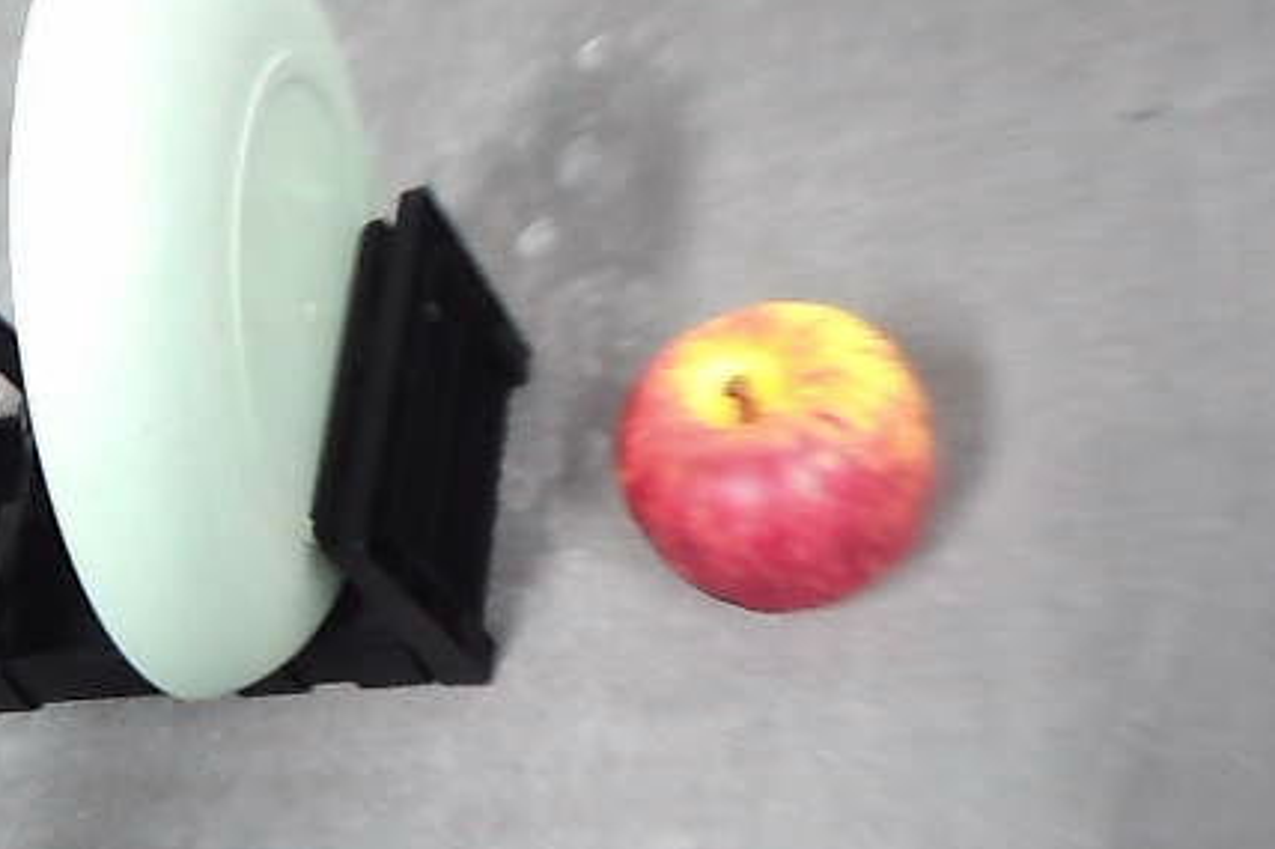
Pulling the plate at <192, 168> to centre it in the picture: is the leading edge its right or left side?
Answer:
right
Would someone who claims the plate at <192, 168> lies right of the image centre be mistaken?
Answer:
yes
